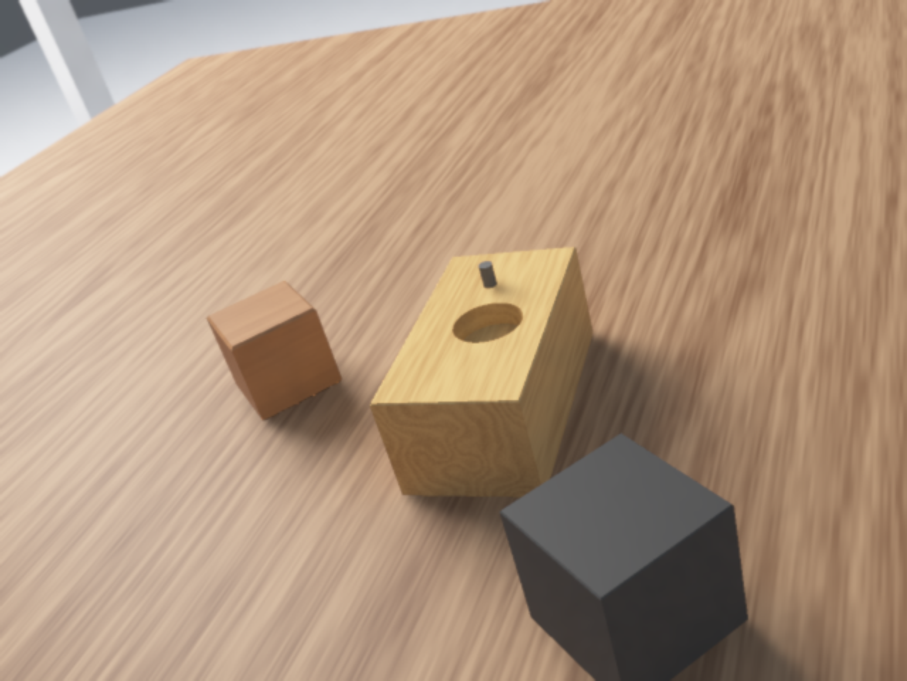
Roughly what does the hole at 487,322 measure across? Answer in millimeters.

Approximately 23 millimetres.

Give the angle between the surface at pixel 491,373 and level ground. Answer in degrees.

Approximately 0 deg.

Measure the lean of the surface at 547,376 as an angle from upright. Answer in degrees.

Approximately 0 deg.

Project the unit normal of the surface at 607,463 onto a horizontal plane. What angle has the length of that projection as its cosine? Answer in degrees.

Approximately 90 deg.

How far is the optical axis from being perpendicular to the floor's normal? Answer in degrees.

Approximately 31 deg.

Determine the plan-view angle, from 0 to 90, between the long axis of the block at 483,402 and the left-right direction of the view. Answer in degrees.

Approximately 73 deg.

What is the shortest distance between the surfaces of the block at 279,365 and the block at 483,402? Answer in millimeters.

Approximately 45 millimetres.

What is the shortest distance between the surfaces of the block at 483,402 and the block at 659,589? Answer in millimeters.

Approximately 33 millimetres.

